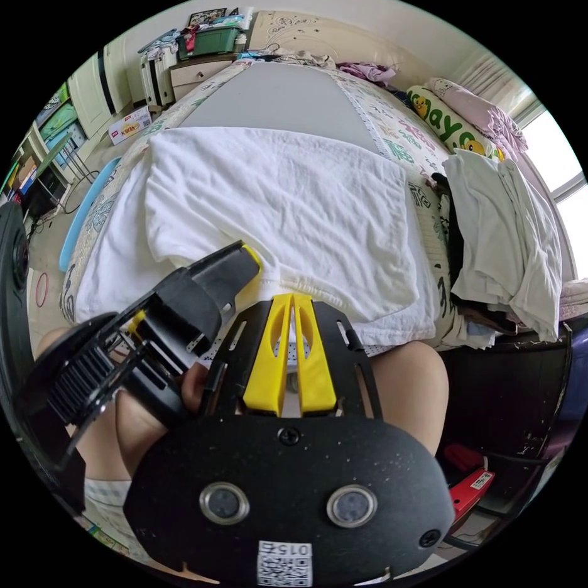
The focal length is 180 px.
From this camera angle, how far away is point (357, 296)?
0.688ft

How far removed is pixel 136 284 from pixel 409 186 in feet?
1.868

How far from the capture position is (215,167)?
0.677 ft

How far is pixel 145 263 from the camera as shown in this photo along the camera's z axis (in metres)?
0.161

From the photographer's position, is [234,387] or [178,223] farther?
[178,223]

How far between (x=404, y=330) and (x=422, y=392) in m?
0.097

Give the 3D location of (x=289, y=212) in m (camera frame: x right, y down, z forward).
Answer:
(-0.005, -0.106, 0.217)

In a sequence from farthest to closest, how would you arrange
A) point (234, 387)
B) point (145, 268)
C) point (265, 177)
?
point (265, 177) > point (145, 268) > point (234, 387)

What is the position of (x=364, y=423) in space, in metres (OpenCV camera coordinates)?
(0.023, 0.041, 0.045)

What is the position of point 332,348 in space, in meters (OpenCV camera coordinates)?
(0.018, 0.025, 0.078)

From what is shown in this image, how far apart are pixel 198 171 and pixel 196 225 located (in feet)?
0.333

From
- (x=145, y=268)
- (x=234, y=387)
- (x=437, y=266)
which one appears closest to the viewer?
(x=234, y=387)

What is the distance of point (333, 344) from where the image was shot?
0.263 feet

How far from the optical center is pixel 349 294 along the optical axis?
20.9cm

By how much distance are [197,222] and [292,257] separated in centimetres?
12.4

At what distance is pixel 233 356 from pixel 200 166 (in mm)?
277

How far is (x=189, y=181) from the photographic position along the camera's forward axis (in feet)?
0.634

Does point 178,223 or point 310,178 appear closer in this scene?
point 178,223

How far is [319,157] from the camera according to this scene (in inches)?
9.90

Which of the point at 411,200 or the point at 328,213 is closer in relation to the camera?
the point at 328,213

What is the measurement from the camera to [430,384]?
0.605 feet

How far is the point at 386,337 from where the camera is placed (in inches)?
9.09

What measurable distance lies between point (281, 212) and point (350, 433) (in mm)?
229
